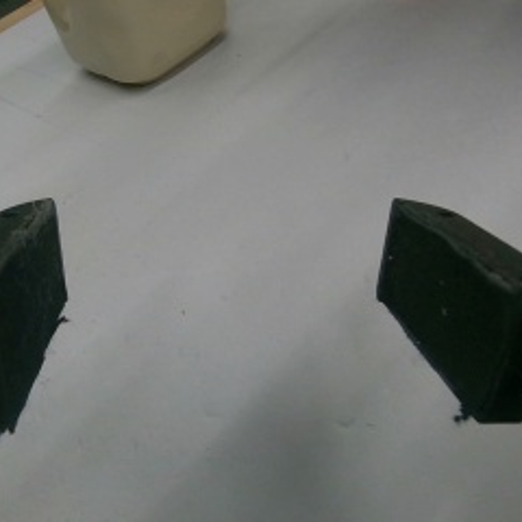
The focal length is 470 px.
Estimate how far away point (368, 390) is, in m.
0.128
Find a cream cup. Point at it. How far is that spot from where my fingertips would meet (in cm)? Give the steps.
Where the fingertips would meet: pixel (219, 241), depth ≈ 10.8 cm
Cream cup: pixel (138, 35), depth ≈ 23.7 cm
Ahead = object depth - fingertip depth = 23.7 - 10.8 = 12.9 cm
Right of the fingertips ≈ -3.5 cm
Down from the fingertips ≈ -10.9 cm
Total distance = √(ahead² + right² + down²) = √(12.9² + (-3.5)² + (-10.9)²) = 17.2 cm
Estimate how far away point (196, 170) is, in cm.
20.5
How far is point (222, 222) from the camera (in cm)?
18.2
